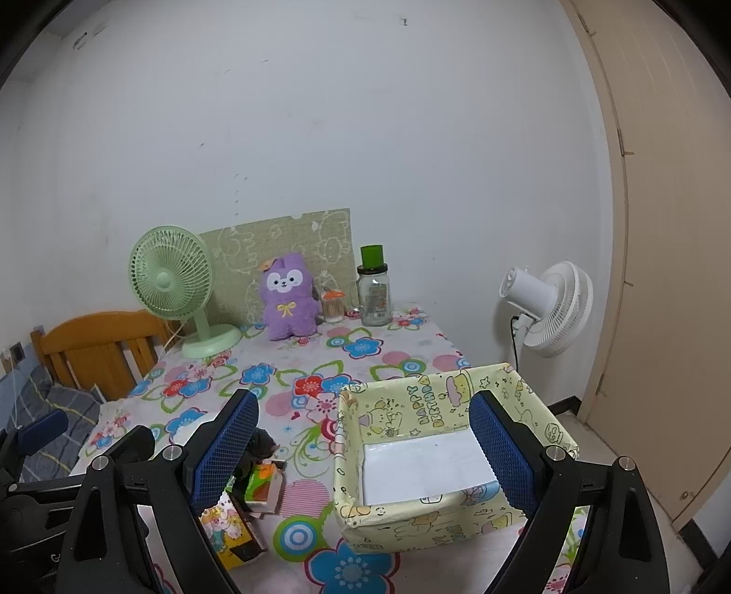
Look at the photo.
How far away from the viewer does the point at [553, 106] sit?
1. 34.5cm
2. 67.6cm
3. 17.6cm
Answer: 2. 67.6cm
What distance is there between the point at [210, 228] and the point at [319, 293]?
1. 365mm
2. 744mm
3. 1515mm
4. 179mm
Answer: 1. 365mm
